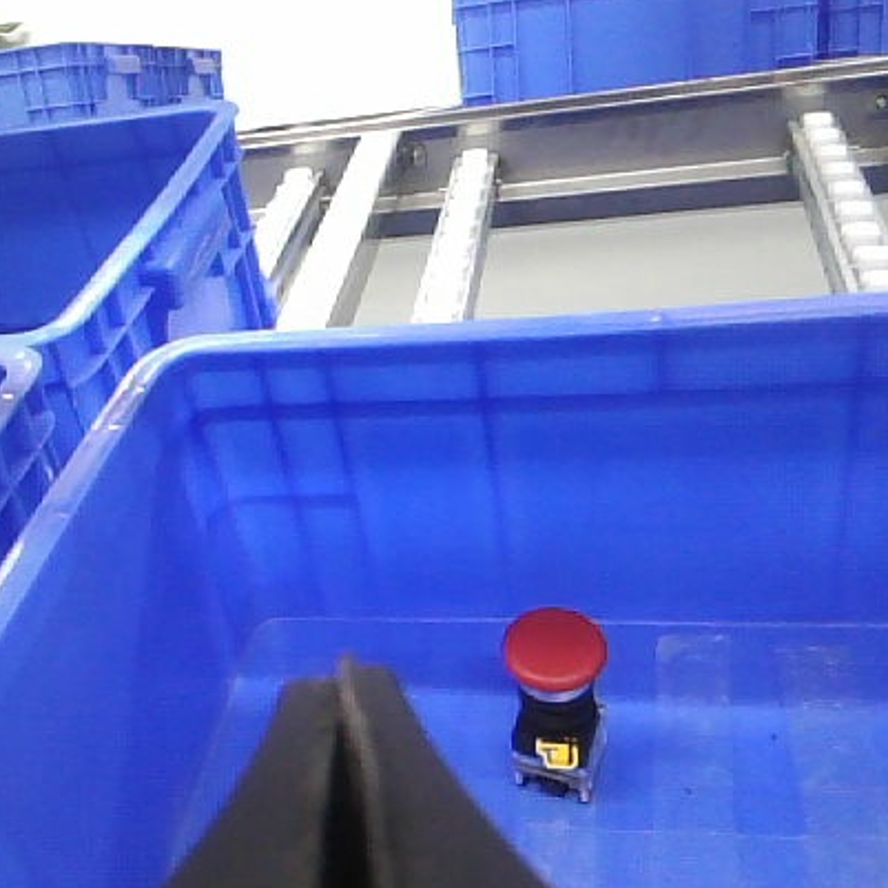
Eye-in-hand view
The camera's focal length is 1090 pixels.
### Should the camera pan right to bring the blue bin at pixel (780, 494) to the centre of the shot?
yes

### A stop to keep the red button at pixel (554, 647) from being dragged toward the gripper should go on which side of the red button at pixel (554, 647), right or left, in the camera's view?
left

